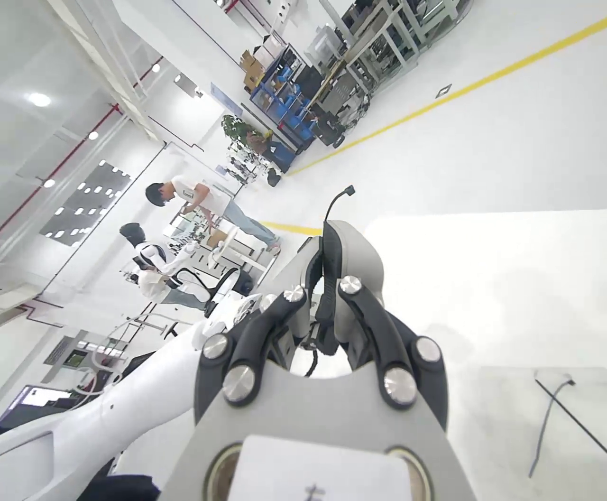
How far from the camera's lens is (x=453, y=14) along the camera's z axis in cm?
258.4

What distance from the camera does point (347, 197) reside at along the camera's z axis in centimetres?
236.7

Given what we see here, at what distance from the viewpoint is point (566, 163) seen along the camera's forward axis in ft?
3.17

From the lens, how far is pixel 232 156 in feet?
18.87

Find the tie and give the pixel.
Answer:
(350, 190)

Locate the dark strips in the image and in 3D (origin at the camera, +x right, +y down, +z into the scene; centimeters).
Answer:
[546, 418], at (21.9, 18.0, 20.4)

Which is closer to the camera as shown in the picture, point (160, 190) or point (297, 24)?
point (160, 190)

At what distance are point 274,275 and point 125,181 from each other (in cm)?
489.7

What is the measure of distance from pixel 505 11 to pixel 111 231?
7090mm

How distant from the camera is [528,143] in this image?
3.767 ft

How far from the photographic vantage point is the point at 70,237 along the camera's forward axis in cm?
429.9

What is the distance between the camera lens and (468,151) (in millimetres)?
1433

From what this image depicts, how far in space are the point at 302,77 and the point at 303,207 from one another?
2.84 metres

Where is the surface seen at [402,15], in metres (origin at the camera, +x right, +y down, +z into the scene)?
(1.100, -2.993, 2.887)

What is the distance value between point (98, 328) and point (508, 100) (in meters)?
7.07

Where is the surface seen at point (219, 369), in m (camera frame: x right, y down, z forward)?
(-0.031, 0.041, 0.064)

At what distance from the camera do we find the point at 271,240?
3.02 m

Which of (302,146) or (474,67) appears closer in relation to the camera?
(474,67)

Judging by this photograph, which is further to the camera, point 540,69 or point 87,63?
point 87,63
